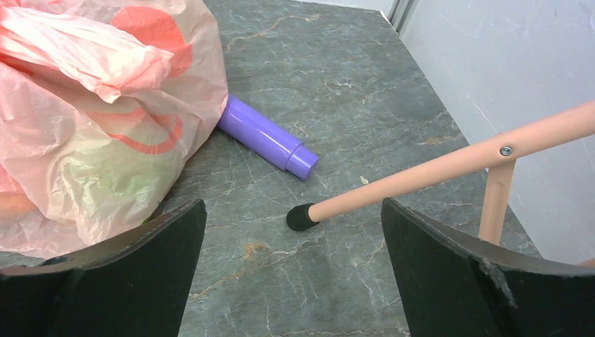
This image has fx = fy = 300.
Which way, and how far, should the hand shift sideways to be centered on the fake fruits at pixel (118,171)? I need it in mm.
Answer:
103 to the left
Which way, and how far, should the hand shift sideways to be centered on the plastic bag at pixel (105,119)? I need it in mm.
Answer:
105 to the left
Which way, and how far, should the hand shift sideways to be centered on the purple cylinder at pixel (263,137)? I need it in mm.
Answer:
28 to the left
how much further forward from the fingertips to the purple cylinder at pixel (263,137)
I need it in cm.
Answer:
10.9
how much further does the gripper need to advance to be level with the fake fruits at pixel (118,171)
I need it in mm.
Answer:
29
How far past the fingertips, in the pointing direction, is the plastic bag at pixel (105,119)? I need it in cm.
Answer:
4.6
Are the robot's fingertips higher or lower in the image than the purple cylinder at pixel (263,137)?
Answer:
lower
